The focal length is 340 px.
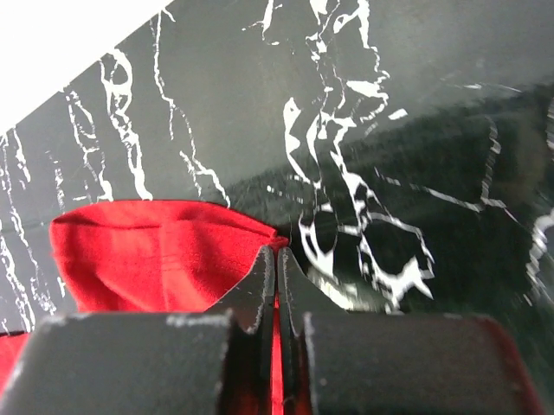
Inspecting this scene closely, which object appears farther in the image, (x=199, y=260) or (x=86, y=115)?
(x=86, y=115)

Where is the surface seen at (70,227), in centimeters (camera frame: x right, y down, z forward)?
(-13.4, 1.1, 21.4)

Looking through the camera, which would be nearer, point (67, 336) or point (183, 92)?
point (67, 336)

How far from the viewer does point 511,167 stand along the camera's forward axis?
0.363 ft

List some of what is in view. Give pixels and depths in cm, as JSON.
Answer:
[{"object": "red cloth", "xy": [147, 254], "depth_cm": 19.6}]

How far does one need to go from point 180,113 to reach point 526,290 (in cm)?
16.9

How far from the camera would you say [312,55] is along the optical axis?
0.452ft

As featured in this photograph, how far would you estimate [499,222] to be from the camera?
0.115m

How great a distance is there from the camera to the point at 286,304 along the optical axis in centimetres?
8.8

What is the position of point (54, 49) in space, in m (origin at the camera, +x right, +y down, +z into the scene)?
(-0.142, -0.101, 0.209)

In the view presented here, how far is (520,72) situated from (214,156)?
128 mm

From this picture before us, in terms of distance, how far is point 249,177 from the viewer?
0.532ft

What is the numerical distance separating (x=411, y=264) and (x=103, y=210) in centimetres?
18.3

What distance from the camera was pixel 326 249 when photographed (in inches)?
5.84

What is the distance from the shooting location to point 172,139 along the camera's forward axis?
0.183 m

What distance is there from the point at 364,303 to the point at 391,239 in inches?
1.21

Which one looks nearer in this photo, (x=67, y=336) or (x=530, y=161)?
(x=67, y=336)

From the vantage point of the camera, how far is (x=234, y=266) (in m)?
0.168
